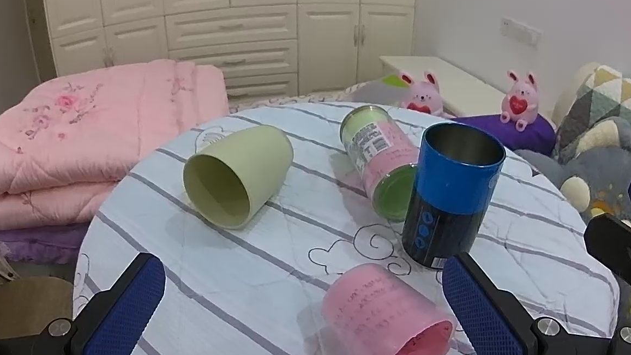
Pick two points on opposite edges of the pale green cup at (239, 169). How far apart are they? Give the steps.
Actual size ≈ 11.9 cm
Opposite edges: (198, 211), (279, 129)
Size in the image = √((279 - 198)² + (211 - 129)²) = 115 px
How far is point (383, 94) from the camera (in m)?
1.386
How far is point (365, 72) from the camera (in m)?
2.199
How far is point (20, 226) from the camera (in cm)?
72.4
